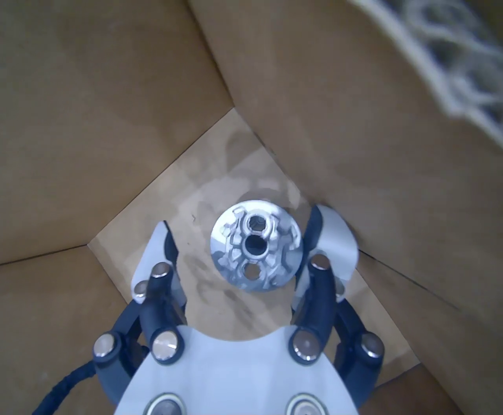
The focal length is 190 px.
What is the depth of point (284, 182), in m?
0.170
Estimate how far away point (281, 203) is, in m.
0.171
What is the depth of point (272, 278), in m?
0.123
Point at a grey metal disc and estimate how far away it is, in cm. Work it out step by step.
Location: (256, 242)
Edges: (256, 200), (256, 291)
Span in the image = 291 - 200 = 91 px
Physical span: about 5.9 cm
Distance = focal length * physical span / span in the image = 190 * 5.9 / 91 = 12.3 cm
